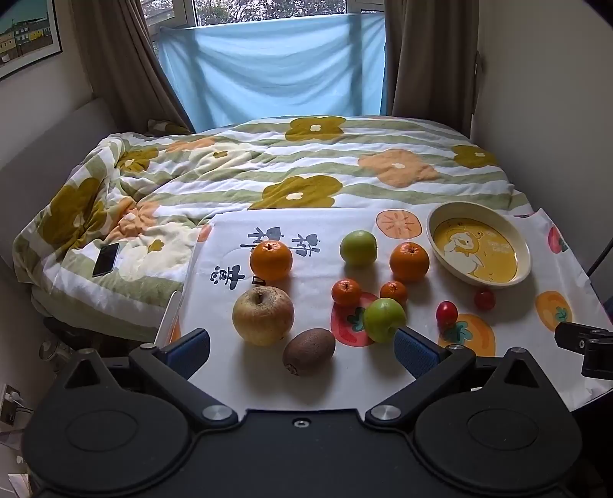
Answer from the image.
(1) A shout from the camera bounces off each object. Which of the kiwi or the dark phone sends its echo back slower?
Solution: The dark phone.
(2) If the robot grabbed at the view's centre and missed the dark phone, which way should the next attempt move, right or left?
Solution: Left.
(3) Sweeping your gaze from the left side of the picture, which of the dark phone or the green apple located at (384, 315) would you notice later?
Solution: The green apple.
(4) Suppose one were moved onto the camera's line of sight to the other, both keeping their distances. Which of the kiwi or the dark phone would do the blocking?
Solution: The kiwi.
